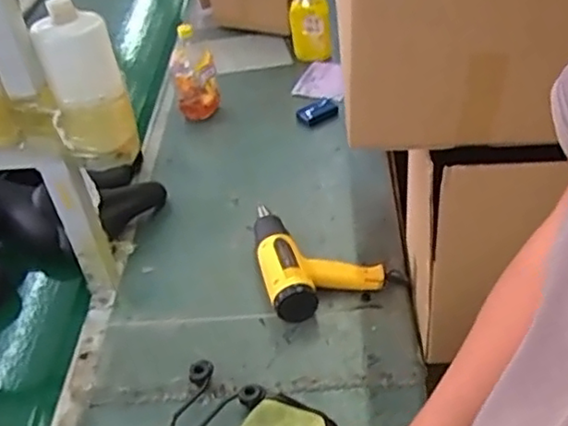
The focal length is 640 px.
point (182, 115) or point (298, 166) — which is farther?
point (182, 115)

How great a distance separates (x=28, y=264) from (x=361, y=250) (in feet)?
2.012

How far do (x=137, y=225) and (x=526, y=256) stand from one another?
90.7 cm

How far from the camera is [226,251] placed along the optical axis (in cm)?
120.7

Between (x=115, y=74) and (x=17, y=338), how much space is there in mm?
570

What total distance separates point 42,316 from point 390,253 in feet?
2.149

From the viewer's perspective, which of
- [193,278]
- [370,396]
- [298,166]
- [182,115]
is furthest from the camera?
[182,115]

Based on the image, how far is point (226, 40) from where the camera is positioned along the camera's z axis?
1888 mm

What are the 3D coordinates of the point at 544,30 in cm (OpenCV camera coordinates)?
(28.3, -19.4, 69.2)

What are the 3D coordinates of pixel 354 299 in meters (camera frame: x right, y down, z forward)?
(0.118, 0.145, 1.044)

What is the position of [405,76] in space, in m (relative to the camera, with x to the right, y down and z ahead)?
(0.138, -0.150, 0.726)

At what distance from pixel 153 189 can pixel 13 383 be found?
0.456 metres

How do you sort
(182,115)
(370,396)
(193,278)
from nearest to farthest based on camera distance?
(370,396), (193,278), (182,115)

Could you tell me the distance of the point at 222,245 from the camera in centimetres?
121.9

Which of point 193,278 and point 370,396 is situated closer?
point 370,396

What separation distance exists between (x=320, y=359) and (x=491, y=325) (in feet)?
1.604

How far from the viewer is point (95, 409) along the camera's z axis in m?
0.932

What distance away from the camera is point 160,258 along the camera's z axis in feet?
3.892

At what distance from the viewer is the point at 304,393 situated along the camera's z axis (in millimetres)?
918

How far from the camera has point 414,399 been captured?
0.892 metres

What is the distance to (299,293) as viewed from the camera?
1.000 meters

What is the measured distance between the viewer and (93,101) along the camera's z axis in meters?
0.942
